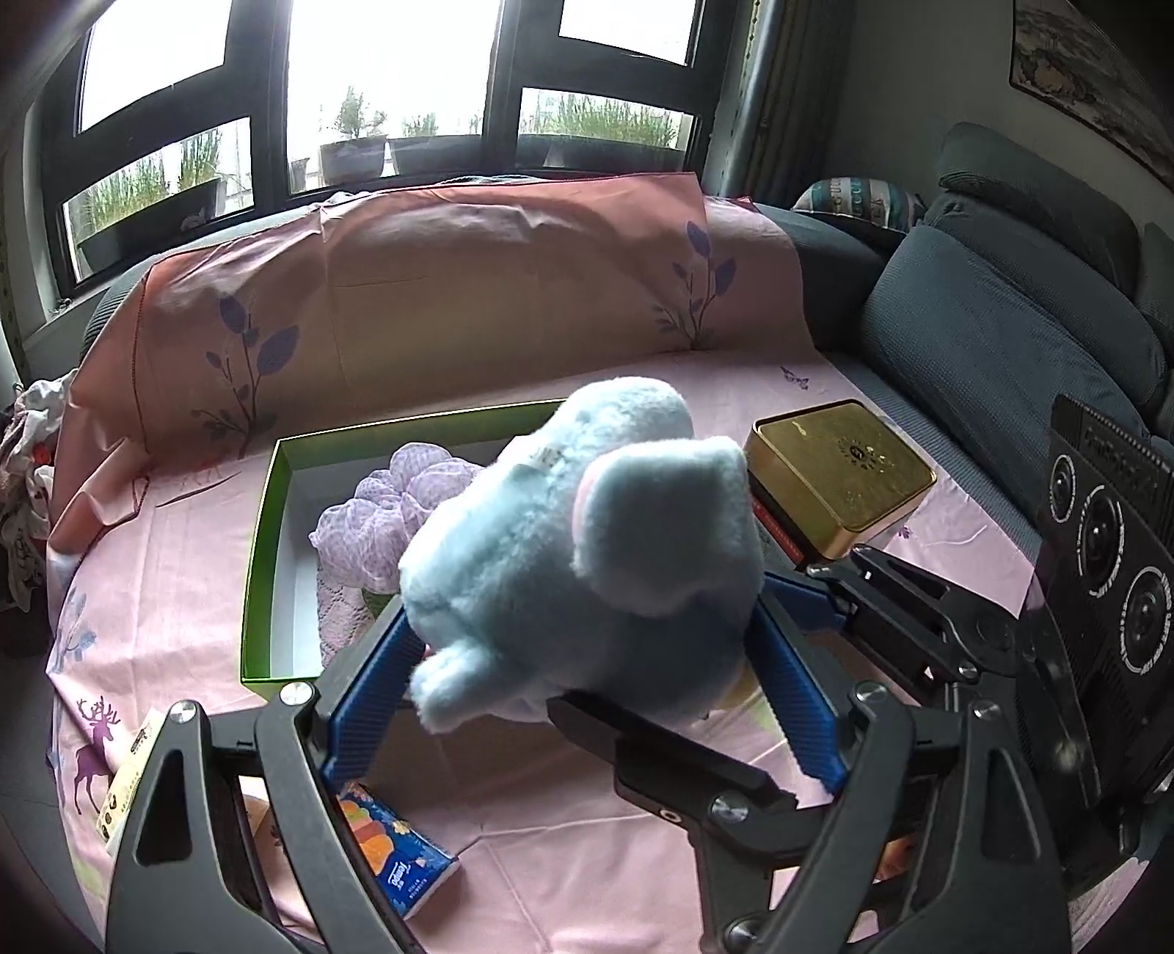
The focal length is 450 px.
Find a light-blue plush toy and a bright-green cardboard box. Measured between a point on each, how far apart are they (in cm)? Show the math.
Light-blue plush toy: pixel (596, 561), depth ≈ 8.8 cm
Bright-green cardboard box: pixel (315, 472), depth ≈ 32.9 cm
Offset in the image plane ≈ 23.2 cm
Depth offset = 32.9 - 8.8 = 24.1 cm
Distance = √(offset in the image plane² + depth offset²) = √(23.2² + 24.1²) = 33.5 cm
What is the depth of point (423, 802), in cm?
20.4
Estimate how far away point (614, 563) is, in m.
0.088
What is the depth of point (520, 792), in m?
0.218
